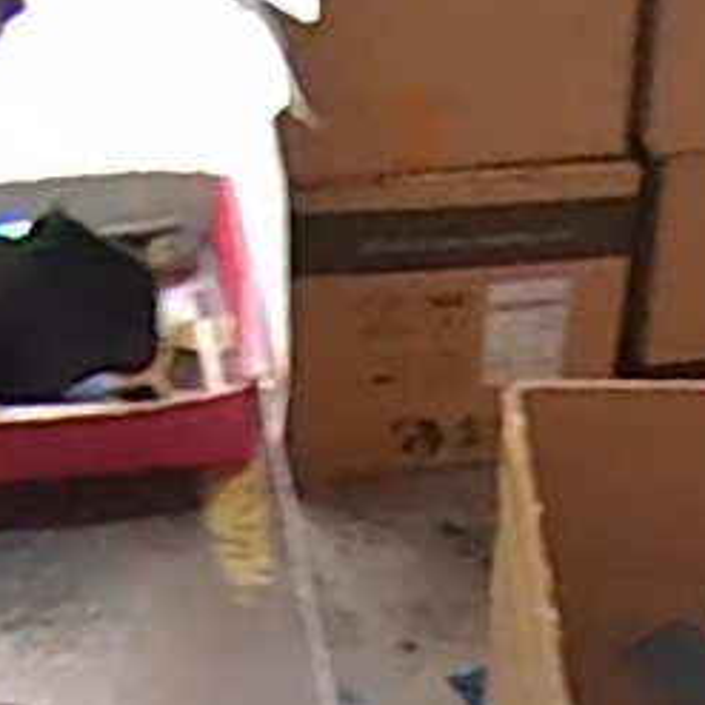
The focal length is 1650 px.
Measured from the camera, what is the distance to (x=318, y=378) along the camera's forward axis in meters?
1.972

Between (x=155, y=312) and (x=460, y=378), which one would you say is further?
(x=460, y=378)

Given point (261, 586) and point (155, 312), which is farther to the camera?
point (155, 312)

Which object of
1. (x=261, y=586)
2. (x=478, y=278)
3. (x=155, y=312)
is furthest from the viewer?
(x=478, y=278)

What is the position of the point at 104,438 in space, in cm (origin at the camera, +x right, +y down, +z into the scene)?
(-11.9, 4.2, 80.8)

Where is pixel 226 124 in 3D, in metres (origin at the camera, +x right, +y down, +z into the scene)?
(-0.102, -0.186, 1.396)

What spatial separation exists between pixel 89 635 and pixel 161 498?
0.360 ft

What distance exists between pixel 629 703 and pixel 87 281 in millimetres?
725

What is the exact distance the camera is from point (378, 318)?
6.415ft

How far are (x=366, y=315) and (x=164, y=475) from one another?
3.752ft

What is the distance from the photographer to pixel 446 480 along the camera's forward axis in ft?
6.362

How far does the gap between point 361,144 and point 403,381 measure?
28.1 centimetres

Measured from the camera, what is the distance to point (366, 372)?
195.8cm

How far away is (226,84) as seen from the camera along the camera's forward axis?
54.99 inches

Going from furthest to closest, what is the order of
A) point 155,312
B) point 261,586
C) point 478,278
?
point 478,278
point 155,312
point 261,586

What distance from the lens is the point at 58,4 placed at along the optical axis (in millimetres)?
1418

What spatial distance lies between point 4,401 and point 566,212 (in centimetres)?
115.4

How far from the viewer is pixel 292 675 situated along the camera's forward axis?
71.7 centimetres

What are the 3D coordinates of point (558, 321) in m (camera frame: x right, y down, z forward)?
(0.240, -0.037, 1.926)

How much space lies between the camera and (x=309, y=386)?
1975 millimetres

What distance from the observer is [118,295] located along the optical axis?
88.3 centimetres

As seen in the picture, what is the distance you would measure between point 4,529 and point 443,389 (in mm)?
1158
